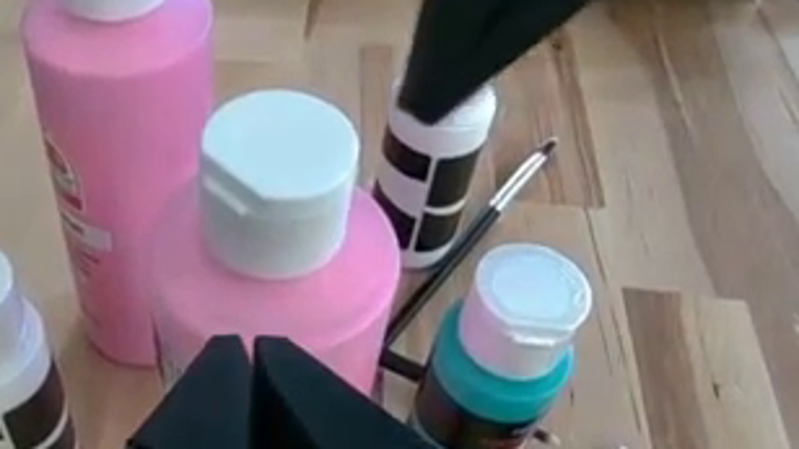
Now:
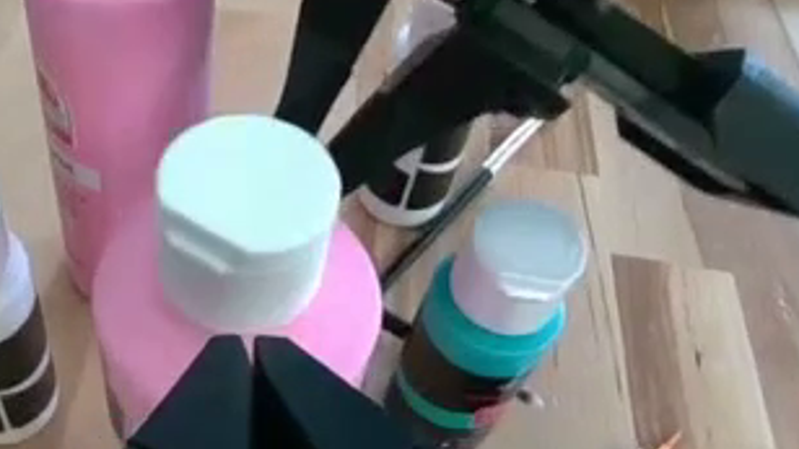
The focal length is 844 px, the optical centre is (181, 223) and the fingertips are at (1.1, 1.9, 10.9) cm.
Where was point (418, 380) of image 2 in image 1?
[433, 426]
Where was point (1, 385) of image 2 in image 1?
[21, 448]
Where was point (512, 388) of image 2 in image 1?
[527, 430]
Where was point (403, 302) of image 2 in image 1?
[414, 344]
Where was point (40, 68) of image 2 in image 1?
[47, 138]
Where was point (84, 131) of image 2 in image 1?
[92, 195]
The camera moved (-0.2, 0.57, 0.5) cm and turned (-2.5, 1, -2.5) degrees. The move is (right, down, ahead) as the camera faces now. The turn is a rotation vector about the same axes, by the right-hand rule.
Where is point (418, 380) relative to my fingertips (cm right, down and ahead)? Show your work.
Match in image 1: (433, 426)
Lens distortion: small
With the camera's turn undone = (433, 426) rotated by (2.5, -1, 2.5) degrees = (407, 397)
Shift in y = 397 − 380 = 17 px
Pixels from centre = 397 − 223 = 174 px
Depth = (focal length × move down − pixels from centre × move ahead) ÷ shift = (844 × 0.57 − 174 × 0.5) ÷ 17 = (481.08 − 87) ÷ 17 = 394.08 ÷ 17 = 23.2 cm
Right of the camera = (x − centre x) × depth ÷ focal length = (418 − 181) × 23.2 ÷ 844 = 6.5 cm
Down from the camera = (y − centre y) × depth ÷ focal length = (380 − 223) × 23.2 ÷ 844 = 4.3 cm
Offset = (right, down, depth) − fingertips = (6.5, 4.3, 23.2) − (1.1, 1.9, 10.9) = (5.4, 2.4, 12.3) cm
Between the fingers? no
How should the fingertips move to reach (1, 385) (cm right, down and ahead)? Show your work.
Match in image 1: (21, 448)
Lens distortion: small
With the camera's turn undone = (21, 448) rotated by (2.5, -1, 2.5) degrees = (-1, 402)
Shift in y = 402 − 385 = 17 px
Pixels from centre = 402 − 223 = 179 px
Depth = (focal length × move down − pixels from centre × move ahead) ÷ shift = (844 × 0.57 − 179 × 0.5) ÷ 17 = (481.08 − 89.5) ÷ 17 = 391.58 ÷ 17 = 23.0 cm
Right of the camera = (x − centre x) × depth ÷ focal length = (1 − 181) × 23.0 ÷ 844 = -4.9 cm
Down from the camera = (y − centre y) × depth ÷ focal length = (385 − 223) × 23.0 ÷ 844 = 4.4 cm
Offset = (right, down, depth) − fingertips = (-4.9, 4.4, 23.0) − (1.1, 1.9, 10.9) = (-6.0, 2.5, 12.1) cm
Between the fingers? no
